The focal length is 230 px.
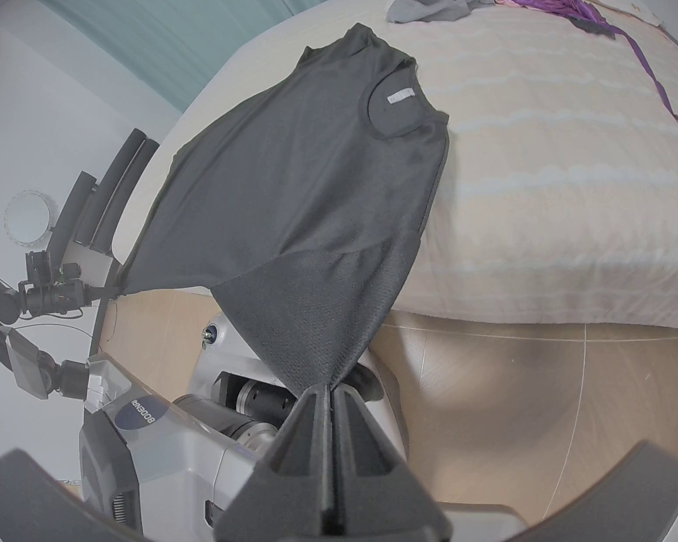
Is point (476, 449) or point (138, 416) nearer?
point (138, 416)

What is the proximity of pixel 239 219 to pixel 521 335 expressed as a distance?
1.986ft

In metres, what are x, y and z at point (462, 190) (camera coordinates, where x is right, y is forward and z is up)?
(0.103, 0.169, 0.066)

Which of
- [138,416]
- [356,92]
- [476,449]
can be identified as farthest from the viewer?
[476,449]

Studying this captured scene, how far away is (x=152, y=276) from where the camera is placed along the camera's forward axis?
332 millimetres

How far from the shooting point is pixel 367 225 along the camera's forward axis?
18.3cm

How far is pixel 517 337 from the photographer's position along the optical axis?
16.97 inches

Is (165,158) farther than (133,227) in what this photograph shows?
Yes

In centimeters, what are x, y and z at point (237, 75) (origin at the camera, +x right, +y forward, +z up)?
(-35.4, 60.9, 70.9)

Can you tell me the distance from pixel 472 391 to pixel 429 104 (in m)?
0.539

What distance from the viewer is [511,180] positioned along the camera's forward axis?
0.152m

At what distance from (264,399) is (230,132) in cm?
53.9

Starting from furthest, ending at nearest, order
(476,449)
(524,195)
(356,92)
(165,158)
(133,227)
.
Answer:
(165,158), (133,227), (476,449), (356,92), (524,195)

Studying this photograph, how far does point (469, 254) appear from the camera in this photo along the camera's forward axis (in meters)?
0.178

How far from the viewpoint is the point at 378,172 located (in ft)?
0.647

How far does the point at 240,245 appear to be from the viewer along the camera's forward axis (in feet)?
0.812

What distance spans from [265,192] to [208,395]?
0.453 m

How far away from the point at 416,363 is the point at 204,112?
98.5 centimetres

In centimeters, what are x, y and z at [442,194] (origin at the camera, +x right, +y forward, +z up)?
(8.6, 17.4, 6.3)

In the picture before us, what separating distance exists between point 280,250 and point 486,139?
22.3 cm

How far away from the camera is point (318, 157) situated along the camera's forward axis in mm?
239

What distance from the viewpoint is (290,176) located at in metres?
0.248

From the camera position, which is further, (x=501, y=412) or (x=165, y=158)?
(x=165, y=158)
